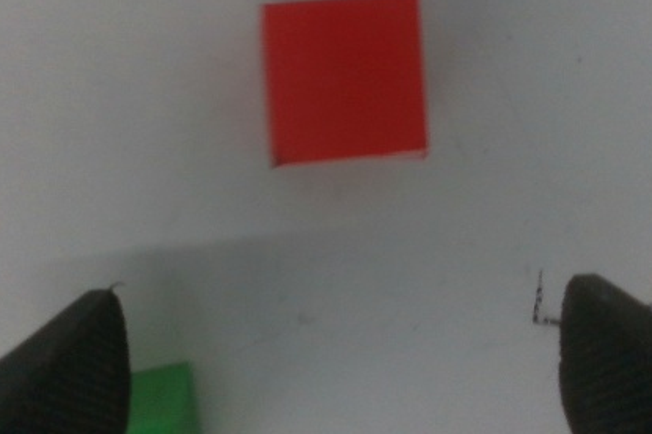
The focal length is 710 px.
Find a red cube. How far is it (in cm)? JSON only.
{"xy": [346, 80], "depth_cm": 21.9}
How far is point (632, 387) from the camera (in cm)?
9.5
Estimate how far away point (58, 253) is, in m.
0.27
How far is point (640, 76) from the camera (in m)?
0.28
